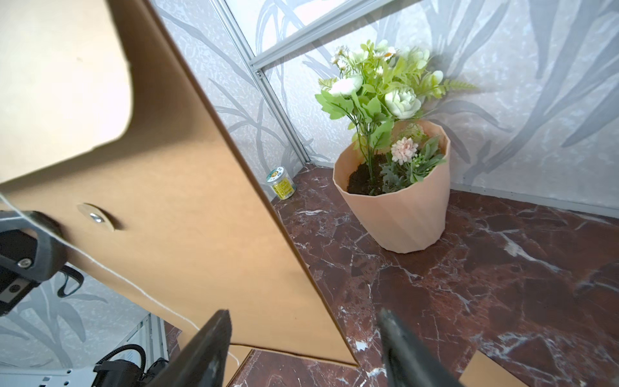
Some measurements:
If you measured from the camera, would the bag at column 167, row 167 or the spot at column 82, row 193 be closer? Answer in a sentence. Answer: Checking the bag at column 167, row 167 against the spot at column 82, row 193, the one with less depth is the bag at column 167, row 167.
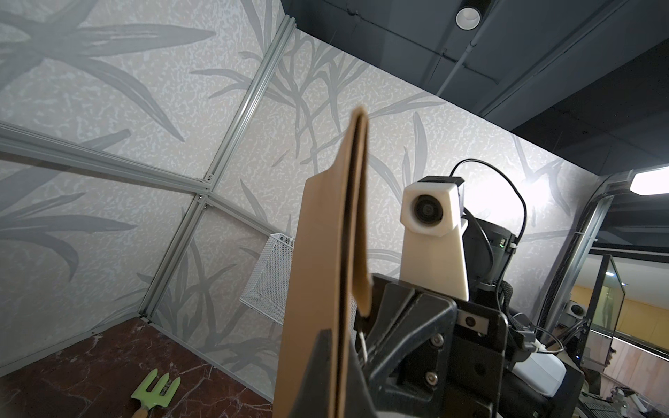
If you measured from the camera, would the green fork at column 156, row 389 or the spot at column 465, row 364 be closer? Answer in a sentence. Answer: Checking the green fork at column 156, row 389 against the spot at column 465, row 364, the one with less depth is the spot at column 465, row 364.
